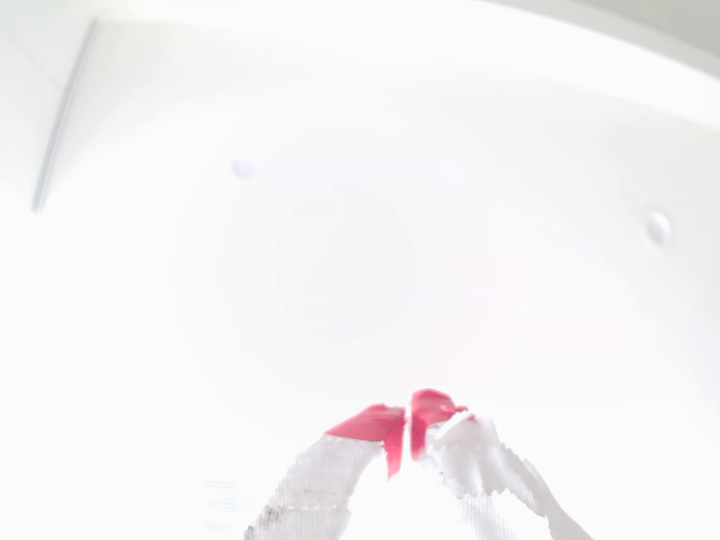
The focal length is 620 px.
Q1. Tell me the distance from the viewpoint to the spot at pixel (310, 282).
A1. 37 cm

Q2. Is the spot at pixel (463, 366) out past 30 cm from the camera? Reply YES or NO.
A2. YES

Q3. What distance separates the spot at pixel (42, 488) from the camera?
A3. 35 cm

